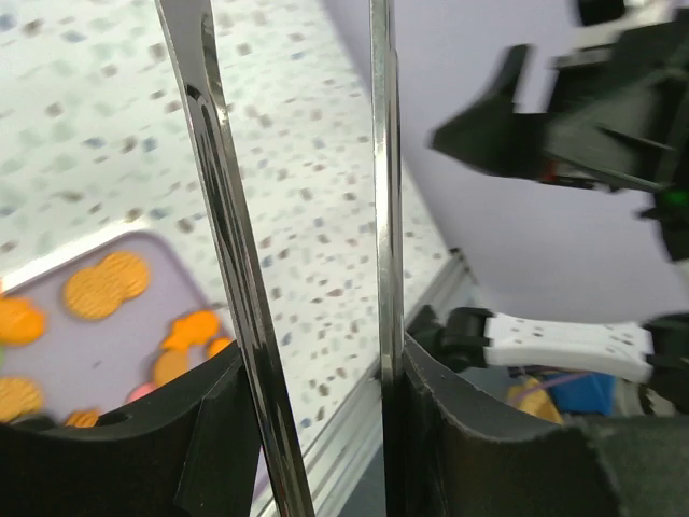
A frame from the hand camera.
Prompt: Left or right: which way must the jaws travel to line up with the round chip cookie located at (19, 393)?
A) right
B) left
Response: B

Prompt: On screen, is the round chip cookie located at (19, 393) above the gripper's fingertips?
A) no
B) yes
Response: A

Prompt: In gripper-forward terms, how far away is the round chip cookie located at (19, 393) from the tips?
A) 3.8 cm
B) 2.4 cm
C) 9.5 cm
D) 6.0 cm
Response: D

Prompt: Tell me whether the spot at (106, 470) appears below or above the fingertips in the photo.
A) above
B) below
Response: B

